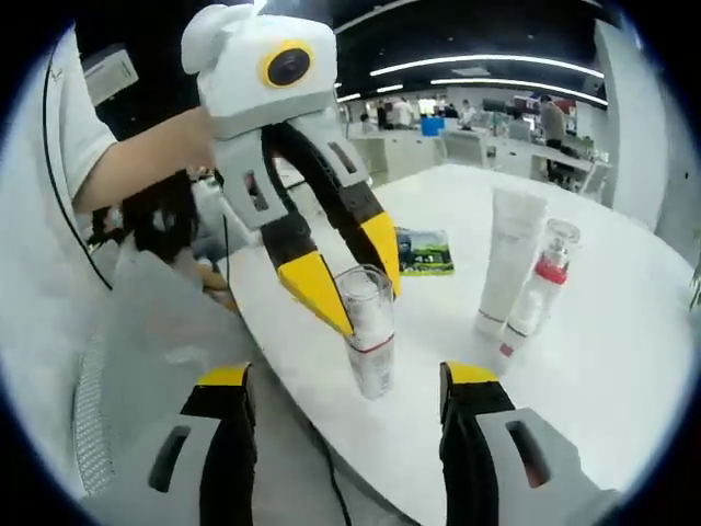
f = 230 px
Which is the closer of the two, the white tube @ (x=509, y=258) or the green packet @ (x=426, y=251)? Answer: It looks like the white tube is nearer.
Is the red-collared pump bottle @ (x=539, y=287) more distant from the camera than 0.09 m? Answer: Yes.
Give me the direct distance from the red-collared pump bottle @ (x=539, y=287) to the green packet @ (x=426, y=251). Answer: I'd say 0.276 m.
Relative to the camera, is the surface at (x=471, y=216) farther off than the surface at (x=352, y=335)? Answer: Yes.
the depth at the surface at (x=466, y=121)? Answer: It's 4.118 m away.
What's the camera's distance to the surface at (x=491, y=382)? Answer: Maybe 0.078 m.
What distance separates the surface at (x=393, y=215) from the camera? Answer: The depth is 0.614 m.
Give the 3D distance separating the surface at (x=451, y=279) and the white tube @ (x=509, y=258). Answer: Close to 0.172 m.
